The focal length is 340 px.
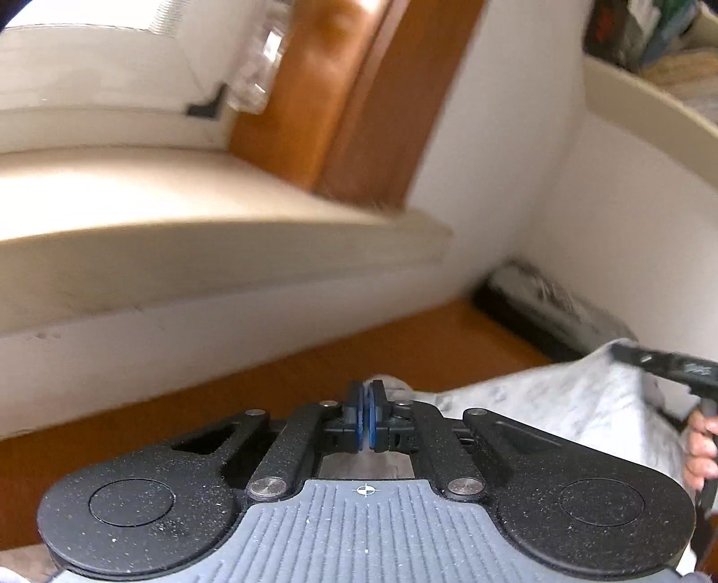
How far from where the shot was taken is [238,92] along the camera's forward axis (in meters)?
0.19

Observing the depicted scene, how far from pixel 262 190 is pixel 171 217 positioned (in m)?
0.06

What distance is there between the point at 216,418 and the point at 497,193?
0.38m

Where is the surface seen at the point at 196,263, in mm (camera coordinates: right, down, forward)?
(-56, -14, 100)

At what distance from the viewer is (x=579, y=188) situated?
59.8 cm

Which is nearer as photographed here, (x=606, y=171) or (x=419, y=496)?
(x=419, y=496)

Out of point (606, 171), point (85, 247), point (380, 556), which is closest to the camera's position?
point (380, 556)

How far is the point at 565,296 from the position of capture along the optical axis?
525 mm

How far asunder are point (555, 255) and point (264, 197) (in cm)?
71.2

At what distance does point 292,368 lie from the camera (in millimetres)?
216

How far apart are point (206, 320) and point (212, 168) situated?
77 millimetres

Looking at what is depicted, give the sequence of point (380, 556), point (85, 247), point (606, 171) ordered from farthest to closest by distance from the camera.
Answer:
1. point (606, 171)
2. point (85, 247)
3. point (380, 556)

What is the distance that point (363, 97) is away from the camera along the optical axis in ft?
0.48

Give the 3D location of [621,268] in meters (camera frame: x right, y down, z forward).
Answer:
(0.548, -0.080, 0.572)

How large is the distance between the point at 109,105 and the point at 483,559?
0.25 meters

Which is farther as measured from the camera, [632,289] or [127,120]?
[632,289]

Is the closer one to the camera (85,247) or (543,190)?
(85,247)

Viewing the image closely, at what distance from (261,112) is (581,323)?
48.7cm

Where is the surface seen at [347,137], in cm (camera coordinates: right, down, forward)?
(-1.0, -8.5, 15.6)

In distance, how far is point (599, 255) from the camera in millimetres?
602

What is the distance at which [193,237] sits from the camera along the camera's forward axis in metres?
0.09

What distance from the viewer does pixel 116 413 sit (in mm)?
128

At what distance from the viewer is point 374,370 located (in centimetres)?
25.0
